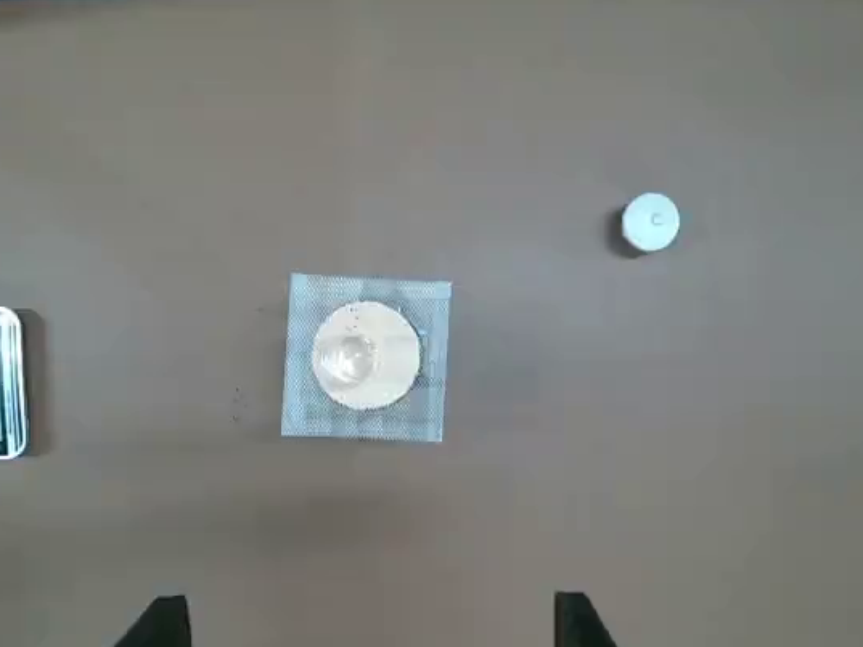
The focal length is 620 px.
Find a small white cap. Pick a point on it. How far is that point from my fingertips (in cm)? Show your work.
Where the fingertips would meet: at (377, 597), depth ≈ 15.6 cm
Small white cap: at (651, 223), depth ≈ 56.2 cm
Forward = object depth - fingertip depth = 56.2 - 15.6 = 40.6 cm
Right of the fingertips ≈ 22.6 cm
Down from the fingertips ≈ -19.6 cm
Distance = √(forward² + right² + down²) = √(40.6² + 22.6² + (-19.6)²) = 50.4 cm
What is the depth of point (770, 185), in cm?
58.2
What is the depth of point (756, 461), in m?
0.595
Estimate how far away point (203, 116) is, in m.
0.598
